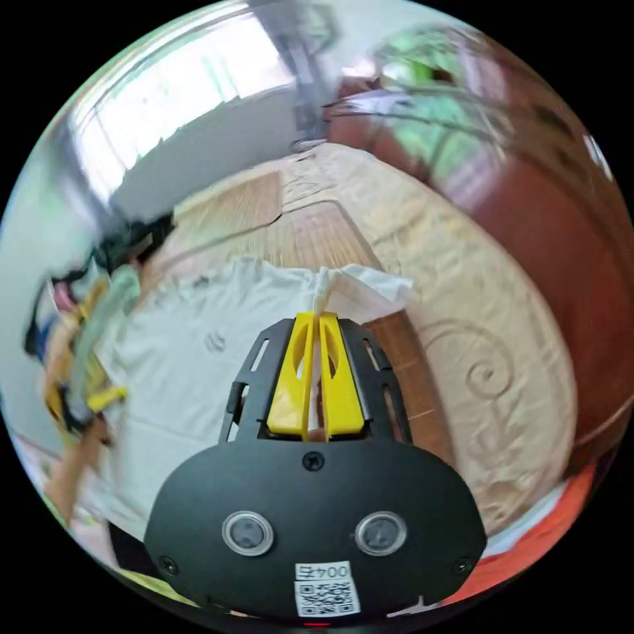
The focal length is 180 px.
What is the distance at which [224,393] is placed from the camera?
0.267 m

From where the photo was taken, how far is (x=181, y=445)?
0.751 ft

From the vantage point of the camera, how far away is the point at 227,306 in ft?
1.166

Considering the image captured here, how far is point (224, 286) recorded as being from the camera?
39.0 centimetres

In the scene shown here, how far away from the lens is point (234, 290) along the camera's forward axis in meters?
0.371

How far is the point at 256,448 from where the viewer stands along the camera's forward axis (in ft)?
0.155

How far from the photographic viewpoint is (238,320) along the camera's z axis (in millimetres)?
329
